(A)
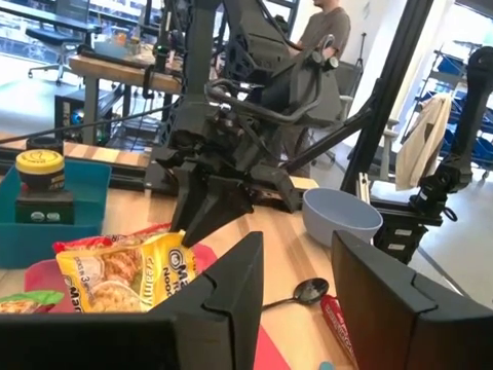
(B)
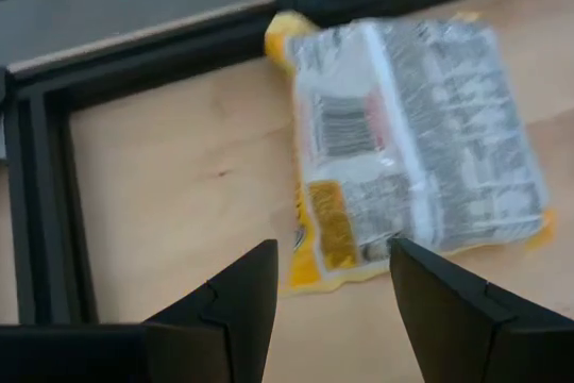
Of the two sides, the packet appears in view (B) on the right.
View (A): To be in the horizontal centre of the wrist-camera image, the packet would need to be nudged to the right.
